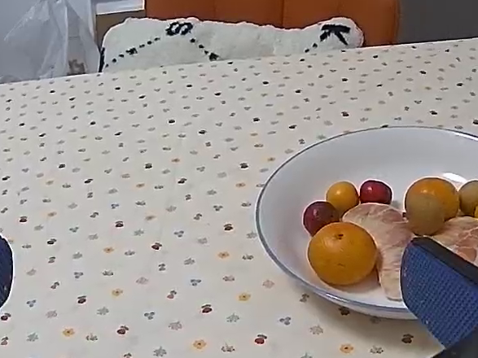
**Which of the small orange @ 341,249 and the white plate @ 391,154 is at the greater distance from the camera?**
The white plate.

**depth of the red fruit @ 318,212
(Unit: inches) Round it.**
Around 16 inches.

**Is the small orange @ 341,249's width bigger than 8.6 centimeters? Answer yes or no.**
No.

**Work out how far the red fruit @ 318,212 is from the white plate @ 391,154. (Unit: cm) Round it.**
Around 10 centimeters.

